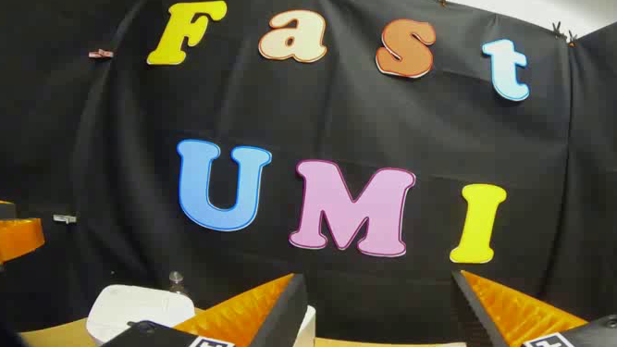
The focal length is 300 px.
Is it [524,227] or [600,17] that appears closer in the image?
[524,227]

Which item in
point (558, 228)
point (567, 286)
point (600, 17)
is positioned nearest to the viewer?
point (567, 286)

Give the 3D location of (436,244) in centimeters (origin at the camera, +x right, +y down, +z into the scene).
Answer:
(38.8, 26.5, 85.5)

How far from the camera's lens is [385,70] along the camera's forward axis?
92.9 cm

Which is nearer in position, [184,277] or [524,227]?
[524,227]

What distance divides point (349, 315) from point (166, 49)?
1.230 meters

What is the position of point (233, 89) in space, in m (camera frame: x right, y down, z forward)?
(-0.272, -0.319, 0.981)

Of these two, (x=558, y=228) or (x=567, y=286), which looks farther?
(x=558, y=228)

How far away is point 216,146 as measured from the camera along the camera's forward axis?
96.9cm

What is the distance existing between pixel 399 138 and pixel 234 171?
0.544 m

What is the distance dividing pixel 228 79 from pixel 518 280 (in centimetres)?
130.5

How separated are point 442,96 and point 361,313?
2.857 ft

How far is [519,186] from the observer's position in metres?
0.819

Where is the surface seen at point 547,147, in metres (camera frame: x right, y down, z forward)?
(0.839, -0.084, 0.809)

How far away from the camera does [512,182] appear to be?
2.707 ft

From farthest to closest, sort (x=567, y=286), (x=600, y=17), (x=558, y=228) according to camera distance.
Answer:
(x=600, y=17), (x=558, y=228), (x=567, y=286)

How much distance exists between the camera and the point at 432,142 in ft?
2.894

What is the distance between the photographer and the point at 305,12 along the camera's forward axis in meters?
0.974

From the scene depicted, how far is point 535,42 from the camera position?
0.873 m

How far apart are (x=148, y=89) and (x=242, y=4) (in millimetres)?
514

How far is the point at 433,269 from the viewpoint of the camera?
850 mm

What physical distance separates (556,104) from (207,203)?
135.3cm

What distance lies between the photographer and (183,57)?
0.961 meters
